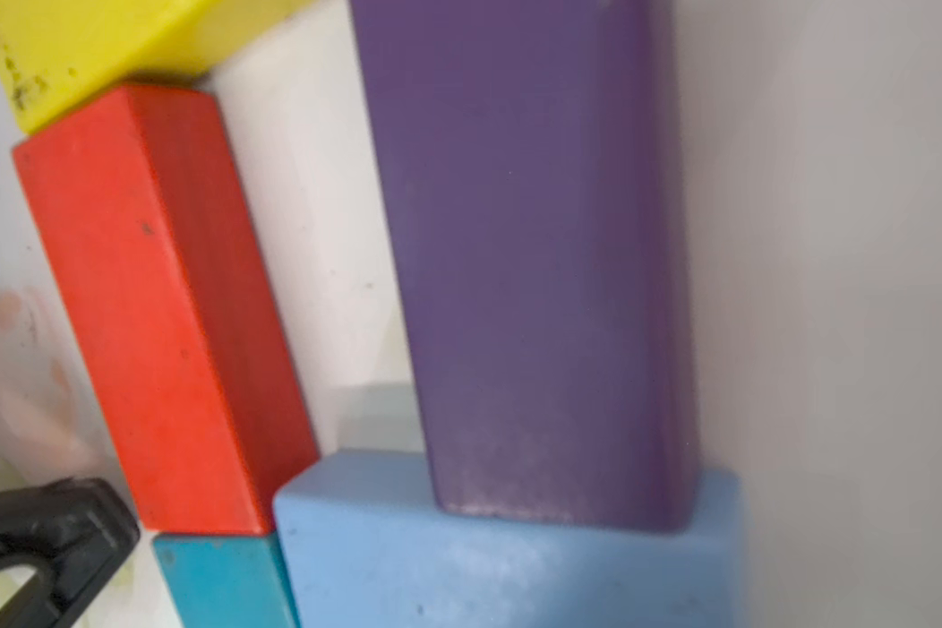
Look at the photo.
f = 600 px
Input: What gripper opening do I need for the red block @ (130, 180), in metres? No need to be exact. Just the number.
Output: 0.03
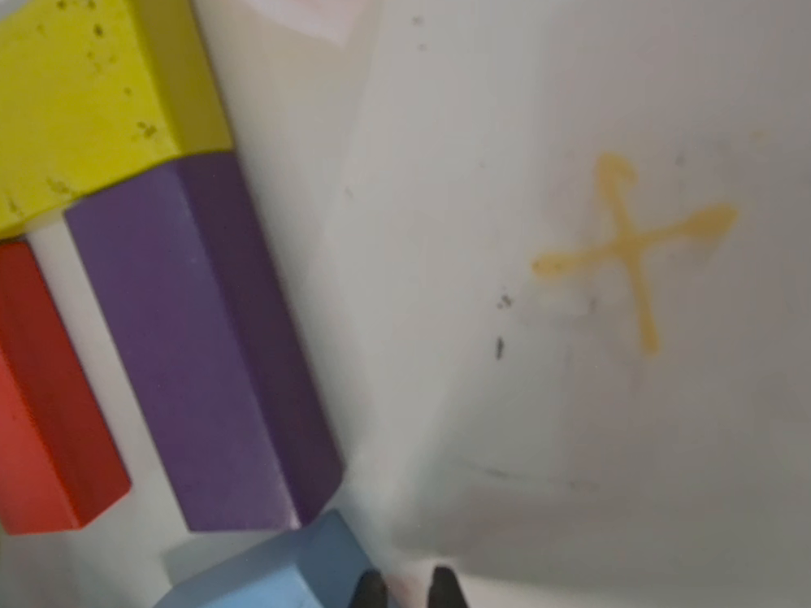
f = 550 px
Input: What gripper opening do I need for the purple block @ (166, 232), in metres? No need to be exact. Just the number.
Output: 0.03
